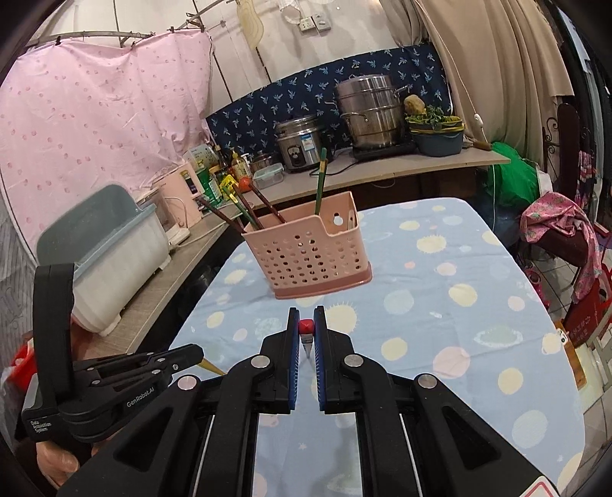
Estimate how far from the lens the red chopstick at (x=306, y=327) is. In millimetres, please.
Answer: 115
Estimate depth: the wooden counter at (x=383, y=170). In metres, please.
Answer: 0.781
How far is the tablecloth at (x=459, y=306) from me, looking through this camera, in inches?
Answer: 11.1
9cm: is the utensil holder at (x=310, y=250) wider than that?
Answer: yes
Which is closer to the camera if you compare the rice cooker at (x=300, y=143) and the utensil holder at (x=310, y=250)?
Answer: utensil holder
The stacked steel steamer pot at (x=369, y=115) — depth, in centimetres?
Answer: 80.2
